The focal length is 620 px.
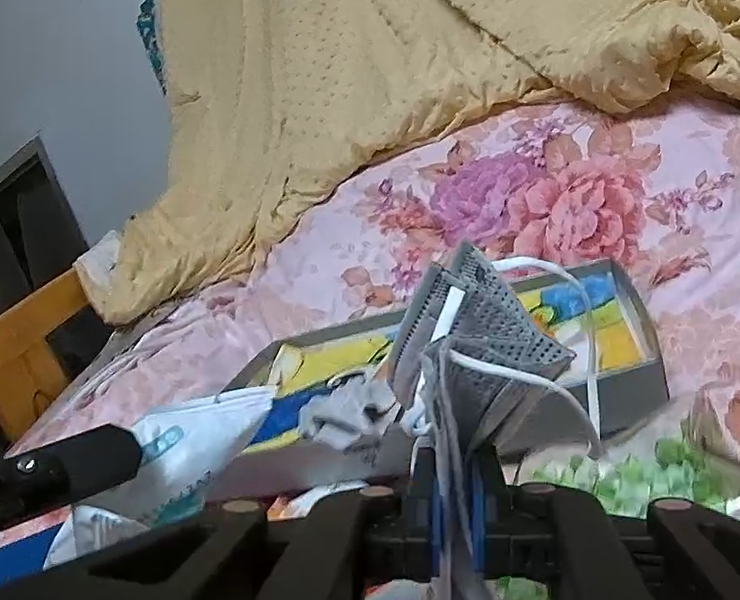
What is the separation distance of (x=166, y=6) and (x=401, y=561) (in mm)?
1348

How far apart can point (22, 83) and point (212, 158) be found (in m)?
0.922

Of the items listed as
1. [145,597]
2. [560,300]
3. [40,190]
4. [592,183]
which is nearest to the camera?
[145,597]

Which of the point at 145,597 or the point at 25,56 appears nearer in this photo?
the point at 145,597

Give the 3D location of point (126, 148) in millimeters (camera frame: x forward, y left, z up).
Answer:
(1480, 632, 384)

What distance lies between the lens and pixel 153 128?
142.8cm

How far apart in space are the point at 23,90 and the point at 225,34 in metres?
0.833

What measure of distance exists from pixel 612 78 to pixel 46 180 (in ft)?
5.256

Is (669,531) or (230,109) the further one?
(230,109)

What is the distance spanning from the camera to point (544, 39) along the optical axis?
2.224 feet

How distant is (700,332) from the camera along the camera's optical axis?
401mm

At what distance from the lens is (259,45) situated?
1046 millimetres

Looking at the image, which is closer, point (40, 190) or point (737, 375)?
point (737, 375)

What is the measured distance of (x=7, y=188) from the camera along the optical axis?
1746 millimetres

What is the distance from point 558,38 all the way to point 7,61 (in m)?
1.588

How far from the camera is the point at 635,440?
10.82 inches

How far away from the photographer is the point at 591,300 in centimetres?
52.8

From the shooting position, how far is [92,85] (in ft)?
4.721

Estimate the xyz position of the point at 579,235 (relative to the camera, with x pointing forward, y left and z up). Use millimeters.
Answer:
(594, -207, 65)

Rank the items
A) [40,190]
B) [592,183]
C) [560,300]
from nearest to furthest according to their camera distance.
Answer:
[560,300] < [592,183] < [40,190]

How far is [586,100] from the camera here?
25.43 inches

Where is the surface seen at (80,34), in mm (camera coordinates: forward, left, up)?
(1387, 768, 679)

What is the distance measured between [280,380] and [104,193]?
1203 millimetres
